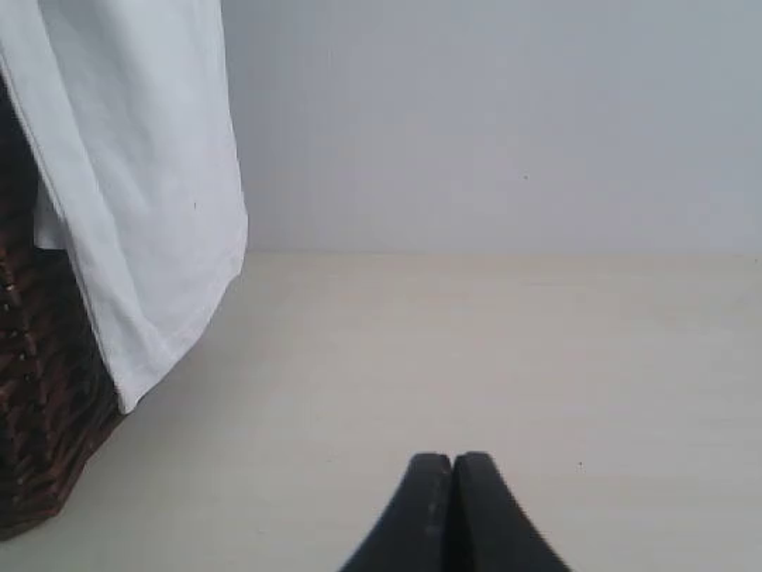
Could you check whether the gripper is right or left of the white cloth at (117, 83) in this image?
right
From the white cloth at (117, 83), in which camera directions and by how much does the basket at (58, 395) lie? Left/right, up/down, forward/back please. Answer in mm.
left: 53 mm; down: 149 mm; forward: 46 mm
